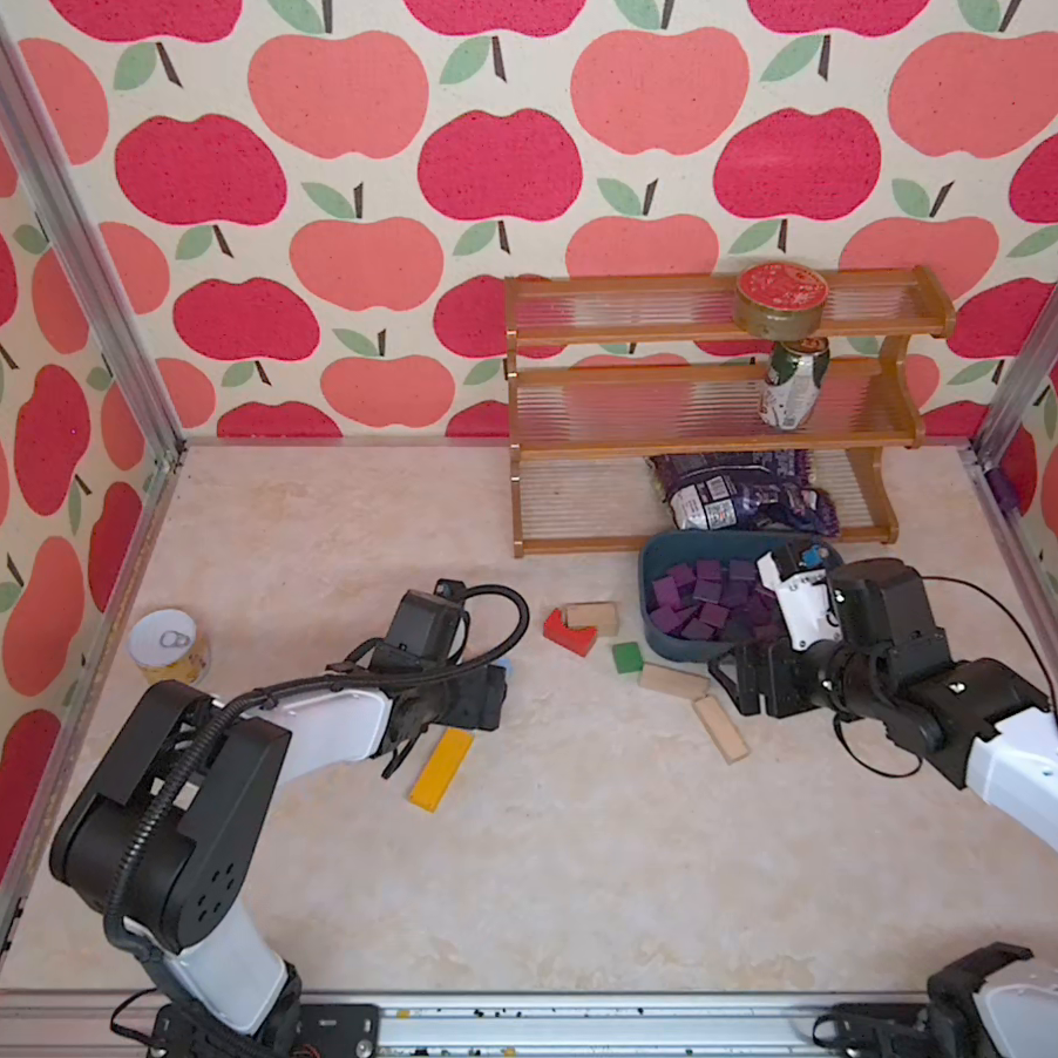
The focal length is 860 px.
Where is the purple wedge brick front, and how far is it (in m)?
(666, 596), 1.040 m
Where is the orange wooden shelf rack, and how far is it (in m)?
(641, 404), 1.218 m
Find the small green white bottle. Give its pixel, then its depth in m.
(789, 395), 0.984 m
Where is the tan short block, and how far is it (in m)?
(605, 616), 1.028 m
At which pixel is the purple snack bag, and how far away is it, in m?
(709, 489), 1.083 m
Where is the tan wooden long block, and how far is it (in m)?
(720, 727), 0.948 m
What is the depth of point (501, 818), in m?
0.89
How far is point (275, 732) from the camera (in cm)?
50.4
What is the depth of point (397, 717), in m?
0.70
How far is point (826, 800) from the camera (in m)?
0.91
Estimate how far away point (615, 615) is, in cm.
102.5
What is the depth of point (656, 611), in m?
0.99
